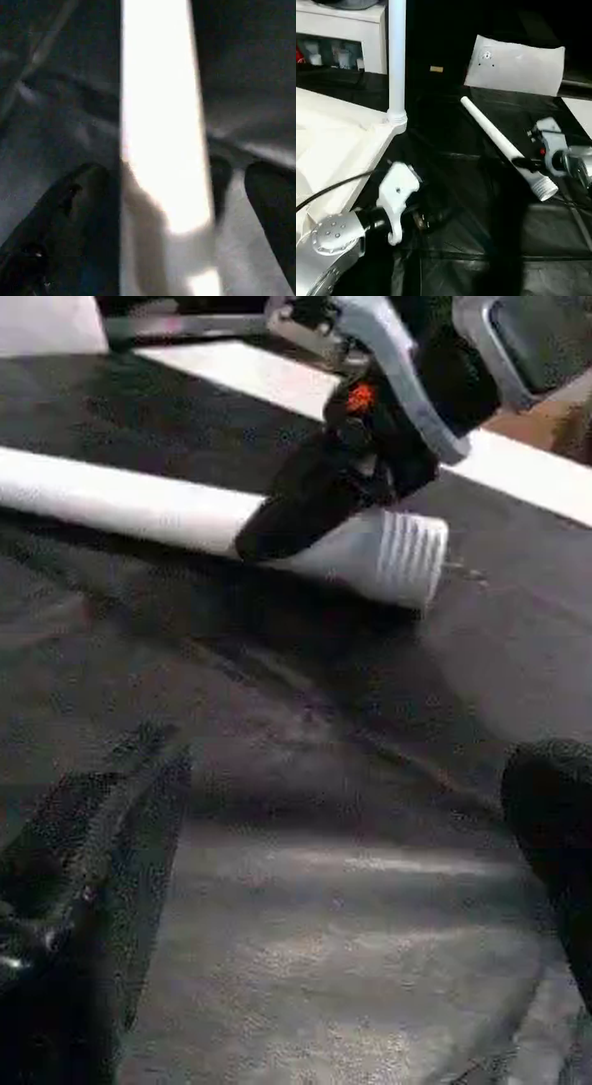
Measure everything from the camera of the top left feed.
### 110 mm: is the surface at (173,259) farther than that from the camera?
no

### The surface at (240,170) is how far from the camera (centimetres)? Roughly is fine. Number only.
13

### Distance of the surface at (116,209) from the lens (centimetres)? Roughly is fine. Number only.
12

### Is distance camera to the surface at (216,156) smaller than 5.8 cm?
no

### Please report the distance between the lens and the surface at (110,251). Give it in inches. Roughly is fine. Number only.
5

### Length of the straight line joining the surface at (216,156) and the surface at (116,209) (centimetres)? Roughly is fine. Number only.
6

